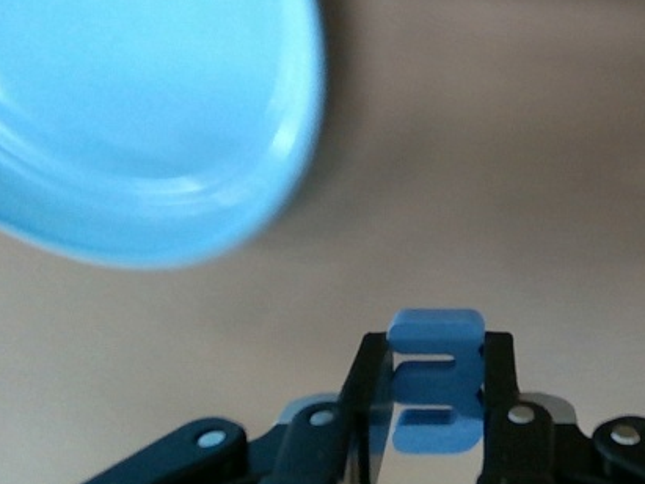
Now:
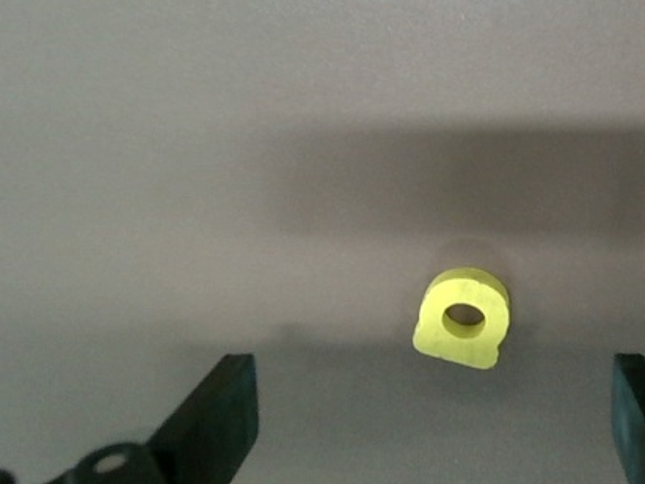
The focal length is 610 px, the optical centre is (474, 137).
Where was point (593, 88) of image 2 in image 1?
out of view
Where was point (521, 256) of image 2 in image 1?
out of view
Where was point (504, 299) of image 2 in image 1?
out of view
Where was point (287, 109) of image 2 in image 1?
out of view
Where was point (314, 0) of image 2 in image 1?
out of view
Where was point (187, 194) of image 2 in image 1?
out of view
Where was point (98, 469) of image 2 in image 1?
on the gripper
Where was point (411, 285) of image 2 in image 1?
out of view
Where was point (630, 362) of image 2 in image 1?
on the gripper
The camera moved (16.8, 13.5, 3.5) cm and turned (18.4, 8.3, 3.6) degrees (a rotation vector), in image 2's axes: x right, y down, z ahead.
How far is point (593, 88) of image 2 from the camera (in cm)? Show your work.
Same point in image 1: out of view, so can't triangulate
Depth: about 15.9 cm
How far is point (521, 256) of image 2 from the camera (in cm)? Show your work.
Same point in image 1: out of view, so can't triangulate
Depth: about 16.8 cm
